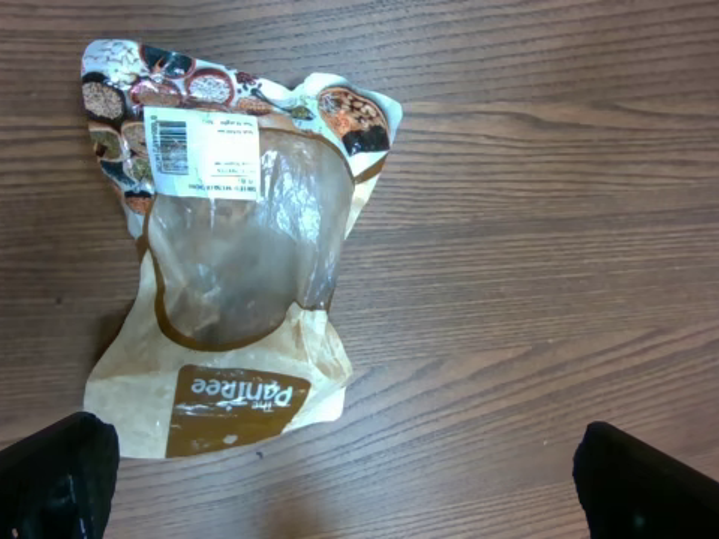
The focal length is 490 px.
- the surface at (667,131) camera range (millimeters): 335
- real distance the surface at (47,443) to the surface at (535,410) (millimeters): 352
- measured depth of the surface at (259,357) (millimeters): 249
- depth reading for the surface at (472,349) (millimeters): 339
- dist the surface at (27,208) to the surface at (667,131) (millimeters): 397
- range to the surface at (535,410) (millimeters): 367
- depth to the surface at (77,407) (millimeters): 279
